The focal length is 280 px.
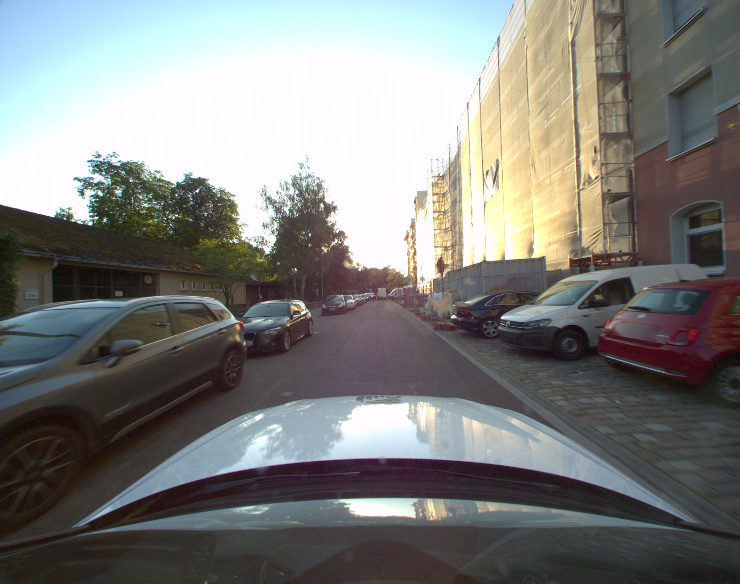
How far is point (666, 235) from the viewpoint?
8673 millimetres

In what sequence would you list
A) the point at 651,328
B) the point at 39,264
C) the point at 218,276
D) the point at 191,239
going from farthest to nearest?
the point at 191,239, the point at 218,276, the point at 39,264, the point at 651,328

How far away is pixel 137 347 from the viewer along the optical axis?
109 inches

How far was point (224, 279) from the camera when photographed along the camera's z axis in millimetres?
22815

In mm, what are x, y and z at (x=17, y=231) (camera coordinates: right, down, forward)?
(-16233, -2647, 12561)

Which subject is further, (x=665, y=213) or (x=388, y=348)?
(x=665, y=213)

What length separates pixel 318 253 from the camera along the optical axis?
2913cm

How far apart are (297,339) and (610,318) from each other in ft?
24.3

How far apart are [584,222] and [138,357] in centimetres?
1275

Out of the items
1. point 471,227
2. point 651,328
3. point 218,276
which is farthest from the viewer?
point 218,276

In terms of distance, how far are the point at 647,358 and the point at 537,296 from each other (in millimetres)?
3540

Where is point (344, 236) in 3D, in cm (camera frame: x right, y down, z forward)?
(-509, -880, 4583)

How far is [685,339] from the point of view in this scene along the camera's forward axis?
344cm

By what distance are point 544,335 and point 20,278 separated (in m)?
15.1

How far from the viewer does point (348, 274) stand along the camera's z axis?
153 feet

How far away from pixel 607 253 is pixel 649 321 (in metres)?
6.94

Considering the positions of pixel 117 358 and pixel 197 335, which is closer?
pixel 117 358

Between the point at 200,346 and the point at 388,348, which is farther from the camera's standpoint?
the point at 388,348

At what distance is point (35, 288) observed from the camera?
11.9 meters

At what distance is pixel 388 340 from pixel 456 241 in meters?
20.9

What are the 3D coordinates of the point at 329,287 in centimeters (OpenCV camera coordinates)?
(-728, -49, 4422)

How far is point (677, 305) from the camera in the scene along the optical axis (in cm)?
366

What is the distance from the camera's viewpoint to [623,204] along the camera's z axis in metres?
10.0
